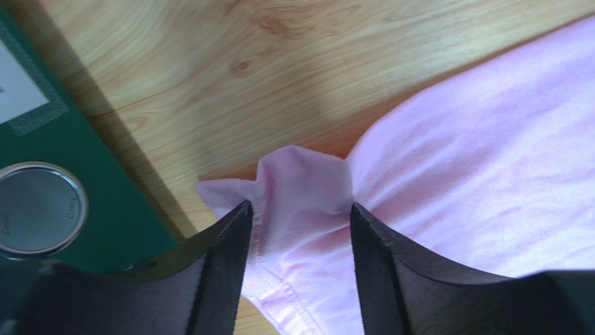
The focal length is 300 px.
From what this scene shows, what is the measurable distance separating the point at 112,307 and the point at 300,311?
0.163 metres

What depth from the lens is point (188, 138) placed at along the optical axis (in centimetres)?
13.2

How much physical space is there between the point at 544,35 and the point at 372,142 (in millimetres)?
72

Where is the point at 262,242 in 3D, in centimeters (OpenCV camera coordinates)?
(-1.9, 3.6, 15.0)

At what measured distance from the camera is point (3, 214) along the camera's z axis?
3.37 inches

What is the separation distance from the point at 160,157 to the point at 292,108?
65 mm

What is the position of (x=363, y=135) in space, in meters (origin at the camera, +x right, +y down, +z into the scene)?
(0.026, -0.015, 0.128)

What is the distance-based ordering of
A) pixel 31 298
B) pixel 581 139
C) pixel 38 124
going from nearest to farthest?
1. pixel 31 298
2. pixel 38 124
3. pixel 581 139

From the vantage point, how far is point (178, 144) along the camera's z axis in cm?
13.4

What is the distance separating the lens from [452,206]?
14.7 cm

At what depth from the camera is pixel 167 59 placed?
0.114 metres

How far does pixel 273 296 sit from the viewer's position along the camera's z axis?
181 millimetres

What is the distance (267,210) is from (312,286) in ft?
0.212

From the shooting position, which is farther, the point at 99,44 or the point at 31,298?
the point at 99,44

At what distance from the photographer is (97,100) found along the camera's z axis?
12.3 centimetres

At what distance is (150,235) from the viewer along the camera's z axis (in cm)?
13.3

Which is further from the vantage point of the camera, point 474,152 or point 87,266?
point 474,152

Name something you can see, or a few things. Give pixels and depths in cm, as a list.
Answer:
- pink cloth (489,154): 13.2 cm
- book (83,140): 11.0 cm
